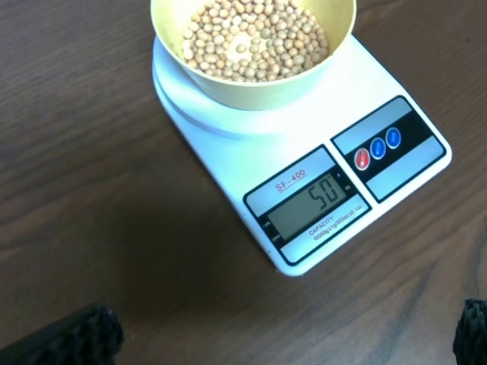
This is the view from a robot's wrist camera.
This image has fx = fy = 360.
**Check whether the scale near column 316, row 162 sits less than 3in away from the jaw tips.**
No

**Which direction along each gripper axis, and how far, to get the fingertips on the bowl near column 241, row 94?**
Left by 1.1in, up by 1.3in, forward by 5.8in

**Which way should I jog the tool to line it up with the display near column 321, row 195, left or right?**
Right

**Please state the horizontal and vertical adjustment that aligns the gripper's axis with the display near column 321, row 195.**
Right by 0.8in, down by 1.2in

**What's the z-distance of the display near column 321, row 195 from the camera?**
9.4in

